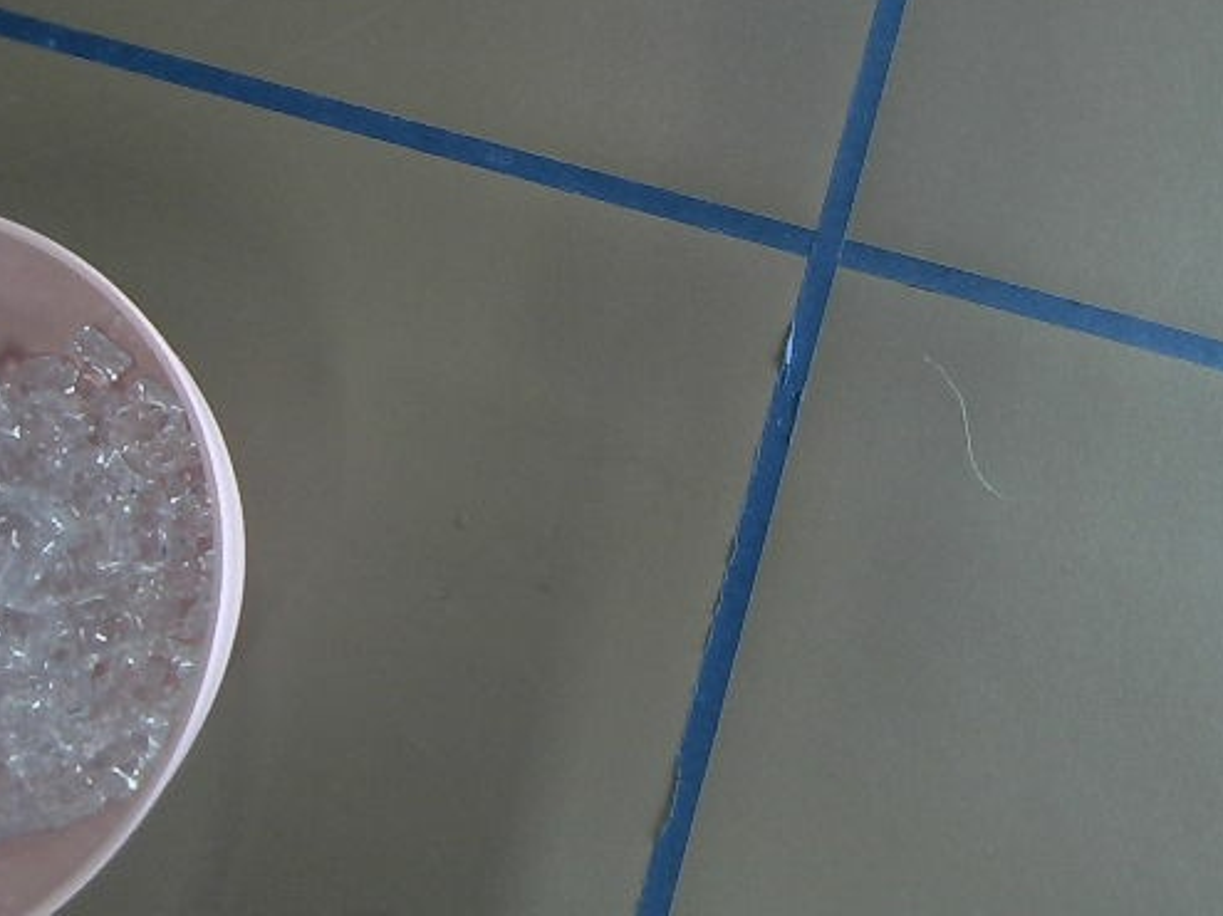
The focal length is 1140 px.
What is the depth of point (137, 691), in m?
0.335
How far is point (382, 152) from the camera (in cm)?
40.7
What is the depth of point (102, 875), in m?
0.364
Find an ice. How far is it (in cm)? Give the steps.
Position in the image: (30, 493)
Edges: (33, 357), (33, 830)
Apparent size = 830 - 357 = 473 px
Physical size ≈ 13.9 cm
Distance = focal length · physical size / apparent size = 1140 · 13.9 / 473 = 33.5 cm
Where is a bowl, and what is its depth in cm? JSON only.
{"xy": [8, 283], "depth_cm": 33.3}
